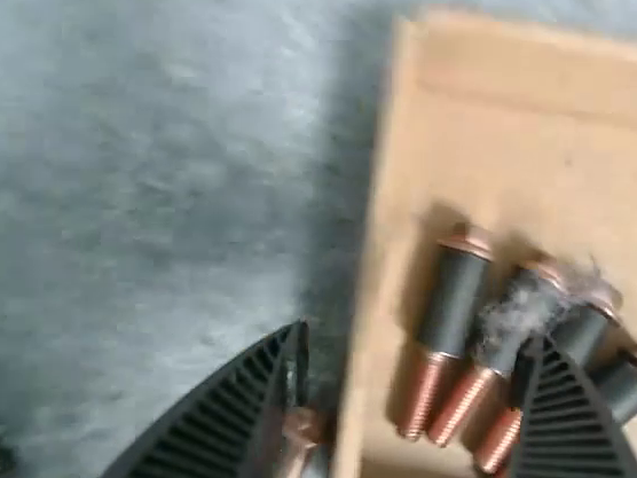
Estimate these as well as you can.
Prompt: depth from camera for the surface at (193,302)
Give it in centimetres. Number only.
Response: 18.9

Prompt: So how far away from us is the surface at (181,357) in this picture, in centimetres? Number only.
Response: 18.7

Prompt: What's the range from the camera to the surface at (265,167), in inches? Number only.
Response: 7.6

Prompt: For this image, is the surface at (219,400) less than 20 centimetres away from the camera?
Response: yes

